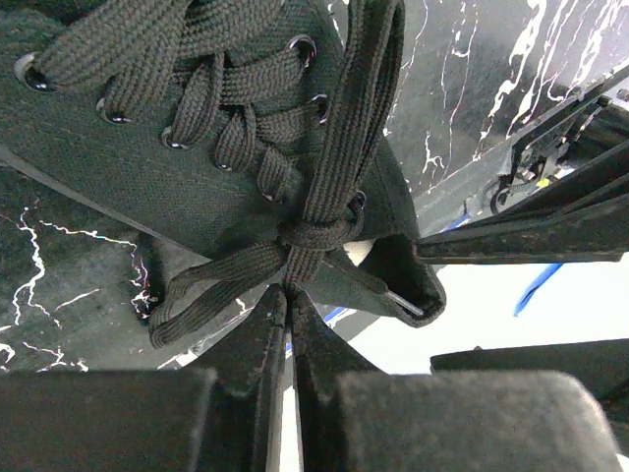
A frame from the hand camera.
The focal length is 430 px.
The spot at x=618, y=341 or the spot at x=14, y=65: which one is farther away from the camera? the spot at x=618, y=341
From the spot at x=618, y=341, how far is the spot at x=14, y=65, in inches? approximately 7 inches
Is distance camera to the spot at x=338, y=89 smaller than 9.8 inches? yep
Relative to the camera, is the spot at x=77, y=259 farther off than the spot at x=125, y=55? yep
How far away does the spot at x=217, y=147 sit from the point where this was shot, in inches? approximately 4 inches
